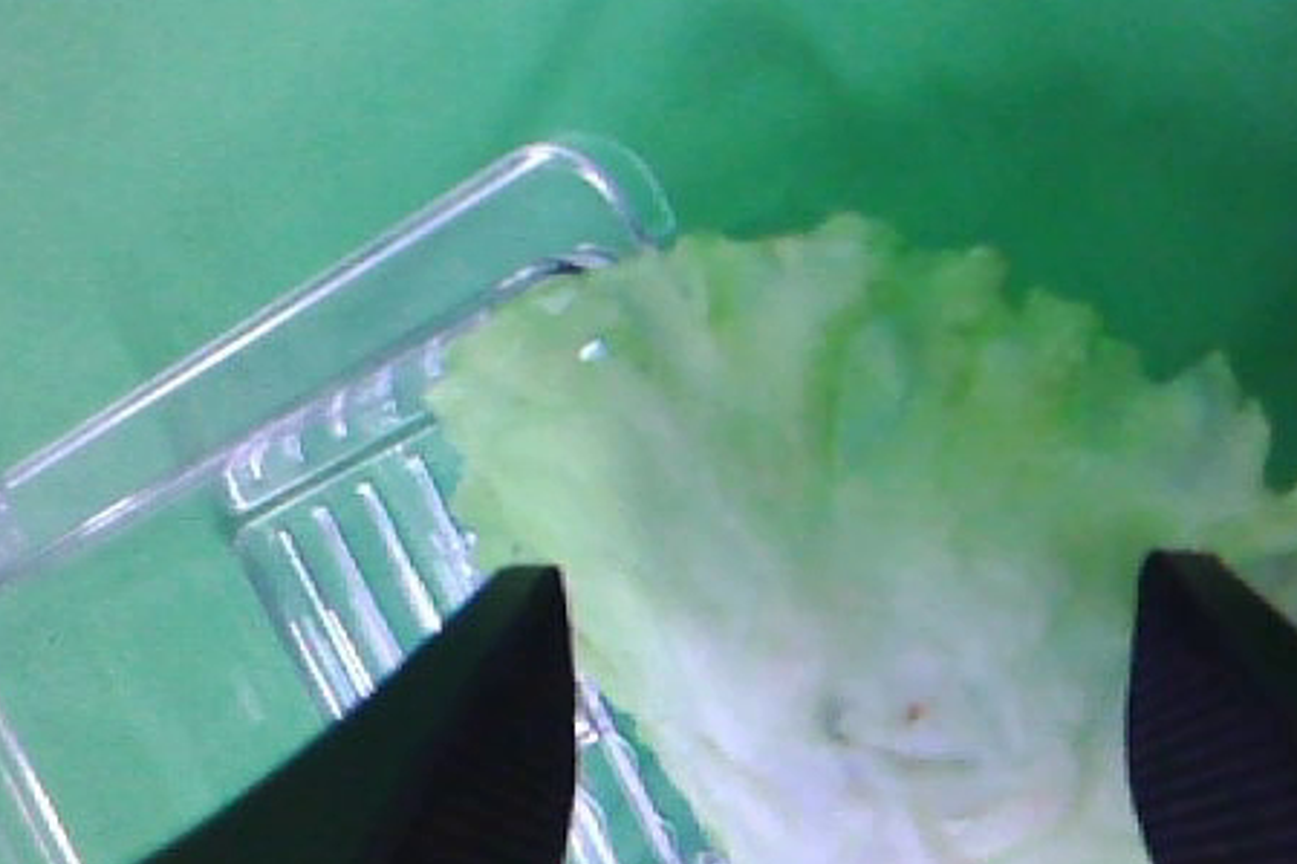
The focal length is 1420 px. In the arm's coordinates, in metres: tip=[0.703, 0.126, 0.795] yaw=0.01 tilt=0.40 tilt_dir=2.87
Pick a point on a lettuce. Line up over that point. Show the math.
Lettuce: at (908, 614)
Going straight down, the gripper lands at: (882, 611)
Error right in the image ≈ 0.002 m
Error up in the image ≈ 0.000 m
Image right, in the arm's axes = (cos(yaw), sin(yaw)) = (cos(0.01), sin(0.01)) = (1.000, 0.010)
Image up, in the arm's axes = (-sin(yaw), cos(yaw)) = (-0.010, 1.000)
Move = error right * image right + error up * image up = 0.002 * (1.000, 0.010) + 0.000 * (-0.010, 1.000) = (0.002, 0.000) m
Goal = tip + move = (0.703, 0.126) + (0.002, 0.000) = (0.705, 0.126) m
Distance to move = sqrt(0.002^2 + 0.000^2) = 0.002 m
Lined up before the move (within 0.02 m)? 0.002 < 0.02, so yes
